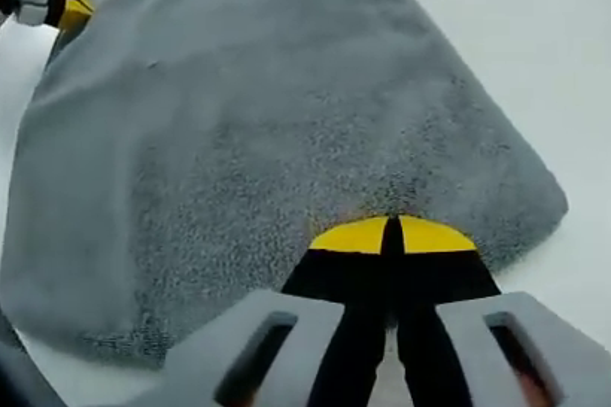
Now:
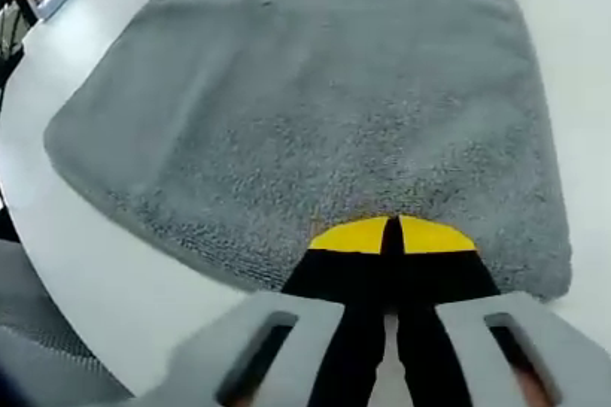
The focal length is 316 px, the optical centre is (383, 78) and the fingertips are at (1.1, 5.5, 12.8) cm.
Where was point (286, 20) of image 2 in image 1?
[180, 73]
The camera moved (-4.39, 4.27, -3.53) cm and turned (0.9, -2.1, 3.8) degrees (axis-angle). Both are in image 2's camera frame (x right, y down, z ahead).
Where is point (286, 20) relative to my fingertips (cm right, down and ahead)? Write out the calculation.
In image 1: (180, 73)
Lens distortion: too large to triangulate
Estimated depth: about 21.1 cm
Right of the camera: about -6.7 cm
Down from the camera: about -4.1 cm
From the fingertips = (right, down, depth) - fingertips = (-6.7, -4.1, 21.1) - (1.1, 5.5, 12.8) = (-7.8, -9.6, 8.3) cm
Between the fingers? no
